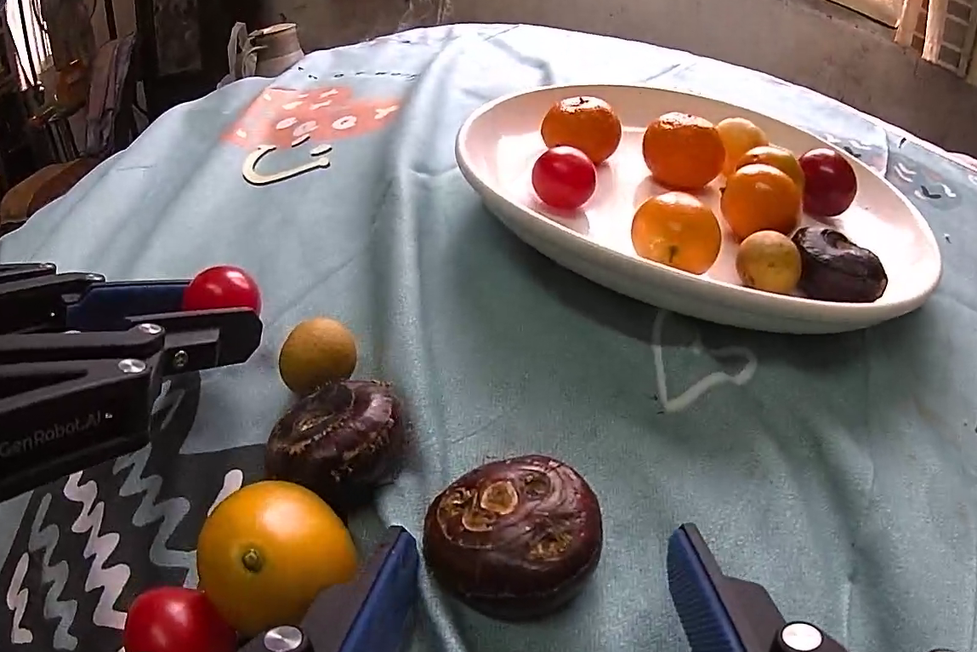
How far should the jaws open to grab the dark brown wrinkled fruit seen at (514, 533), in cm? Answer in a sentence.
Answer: The width across the dark brown wrinkled fruit seen at (514, 533) works out to 4.2 cm.
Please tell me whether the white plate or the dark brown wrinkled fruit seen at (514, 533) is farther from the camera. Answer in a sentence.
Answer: Comparing the dark brown wrinkled fruit seen at (514, 533) and the white plate, the more distant object is the white plate.
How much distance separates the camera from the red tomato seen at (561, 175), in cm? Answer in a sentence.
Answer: Relative to the camera, the red tomato seen at (561, 175) sits at a depth of 21.9 cm.
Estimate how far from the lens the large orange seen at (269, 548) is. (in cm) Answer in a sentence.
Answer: From the lens, the large orange seen at (269, 548) is about 9.5 cm away.
